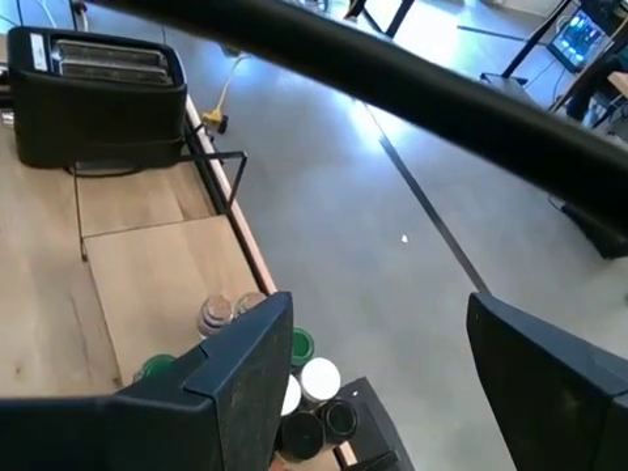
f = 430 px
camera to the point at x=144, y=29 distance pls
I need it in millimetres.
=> Roughly 2294 millimetres from the viewpoint.
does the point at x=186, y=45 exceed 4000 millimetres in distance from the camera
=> no
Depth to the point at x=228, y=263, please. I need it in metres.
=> 0.623 metres.
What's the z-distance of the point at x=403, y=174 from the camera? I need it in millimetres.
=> The camera is 2343 millimetres from the point at x=403, y=174.
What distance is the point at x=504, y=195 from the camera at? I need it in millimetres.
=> 2597 millimetres from the camera.
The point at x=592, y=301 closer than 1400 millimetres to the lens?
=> no
